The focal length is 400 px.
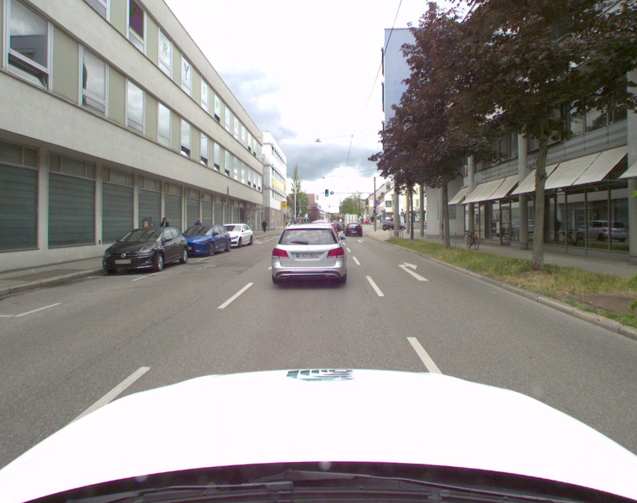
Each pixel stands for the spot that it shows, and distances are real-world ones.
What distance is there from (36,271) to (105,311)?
6738 millimetres

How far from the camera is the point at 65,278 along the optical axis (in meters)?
11.4

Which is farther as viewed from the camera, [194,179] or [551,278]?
[194,179]

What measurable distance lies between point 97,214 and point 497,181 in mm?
21393

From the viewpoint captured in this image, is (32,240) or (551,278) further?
(32,240)

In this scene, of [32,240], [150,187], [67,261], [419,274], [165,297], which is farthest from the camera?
[150,187]

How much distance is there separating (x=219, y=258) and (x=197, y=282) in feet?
23.2

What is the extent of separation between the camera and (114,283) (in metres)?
10.9

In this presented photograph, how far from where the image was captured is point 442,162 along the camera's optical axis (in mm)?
17823

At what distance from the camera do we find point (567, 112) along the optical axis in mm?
10465

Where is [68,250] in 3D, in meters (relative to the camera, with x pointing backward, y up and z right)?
(-15.20, 0.06, -9.44)

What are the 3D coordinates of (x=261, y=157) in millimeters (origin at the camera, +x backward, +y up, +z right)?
(-54203, 12713, -7778)

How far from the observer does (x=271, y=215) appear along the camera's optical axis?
61886 millimetres

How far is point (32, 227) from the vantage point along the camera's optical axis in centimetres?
1326

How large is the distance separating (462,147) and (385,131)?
13.1m

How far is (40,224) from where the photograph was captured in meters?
13.7

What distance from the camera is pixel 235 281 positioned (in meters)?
10.6

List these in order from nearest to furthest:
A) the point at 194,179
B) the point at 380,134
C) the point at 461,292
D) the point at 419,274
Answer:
the point at 461,292 < the point at 419,274 < the point at 194,179 < the point at 380,134

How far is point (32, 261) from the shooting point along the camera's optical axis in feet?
43.9

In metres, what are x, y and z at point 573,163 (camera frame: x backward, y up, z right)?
(-16.40, 3.58, 10.39)

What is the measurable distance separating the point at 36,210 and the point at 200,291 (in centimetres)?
850

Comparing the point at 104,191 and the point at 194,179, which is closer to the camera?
the point at 104,191

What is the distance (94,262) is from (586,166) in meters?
18.6
